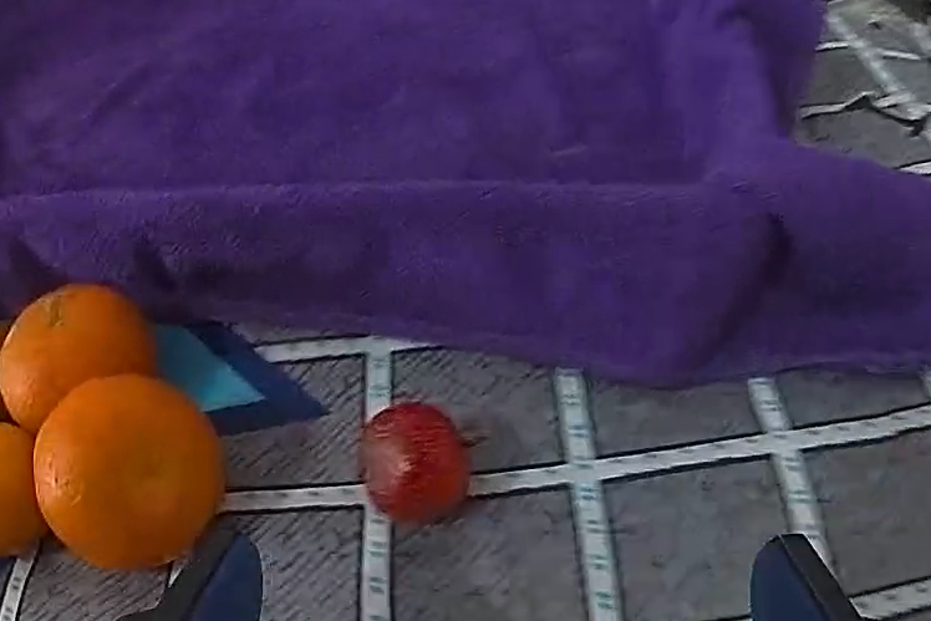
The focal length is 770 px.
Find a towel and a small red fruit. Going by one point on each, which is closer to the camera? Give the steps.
Towel: pixel (366, 128), depth ≈ 22.9 cm
Small red fruit: pixel (416, 461), depth ≈ 14.4 cm
Comparison: 14.4 < 22.9
Closer: small red fruit
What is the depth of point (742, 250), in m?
0.152
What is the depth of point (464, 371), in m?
0.174
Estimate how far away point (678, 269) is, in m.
0.154
